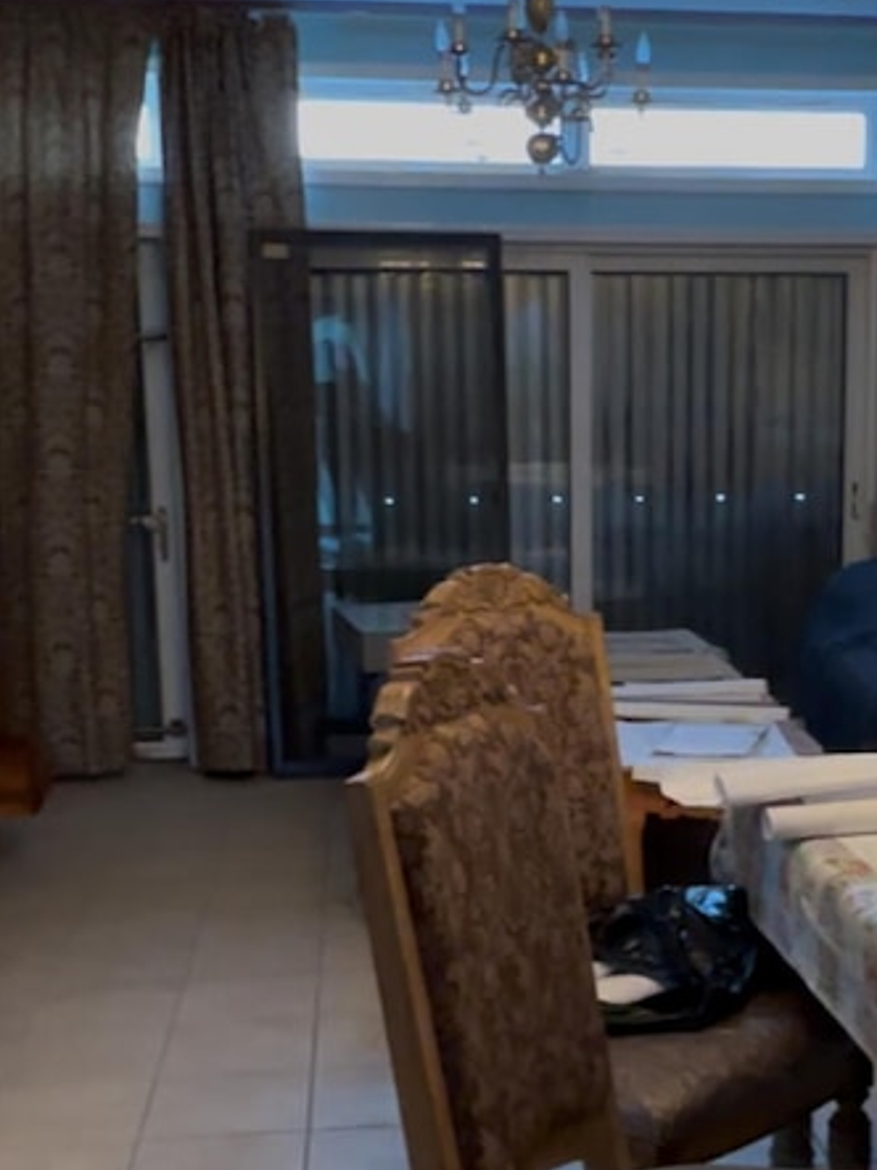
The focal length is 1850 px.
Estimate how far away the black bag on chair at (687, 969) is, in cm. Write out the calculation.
Endpoints: (593, 960), (764, 960)
Real span ~ 24.3 cm
Span in pixels = 764 - 593 = 171 px
Distance = focal length * real span / span in pixels = 1850 * 24.3 / 171 = 262.9 cm
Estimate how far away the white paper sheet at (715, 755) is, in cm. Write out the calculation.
Endpoints: (621, 752), (796, 754)
Real span ~ 25.7 cm
Span in pixels = sqrt((796 - 621)**2 + (754 - 752)**2) = 175 px
Distance = focal length * real span / span in pixels = 1850 * 25.7 / 175 = 271.7 cm
